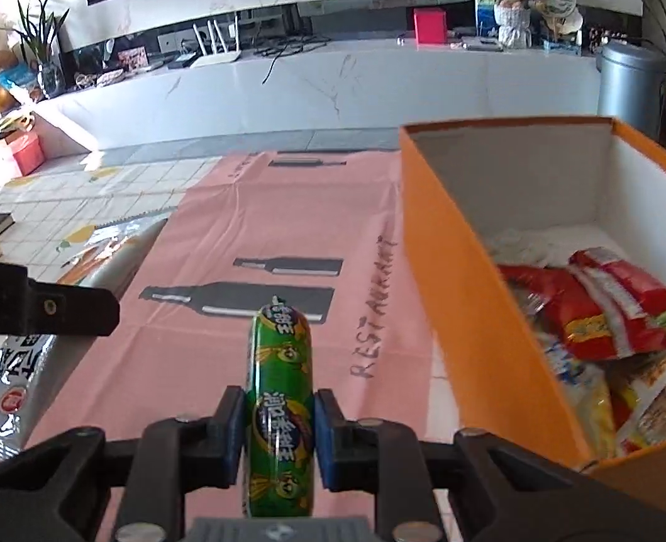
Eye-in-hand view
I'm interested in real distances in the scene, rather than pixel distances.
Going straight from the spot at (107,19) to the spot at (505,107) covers 70 inches.
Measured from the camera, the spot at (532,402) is 7 inches away.
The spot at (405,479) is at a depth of 3 inches.
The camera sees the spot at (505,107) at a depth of 63 inches.
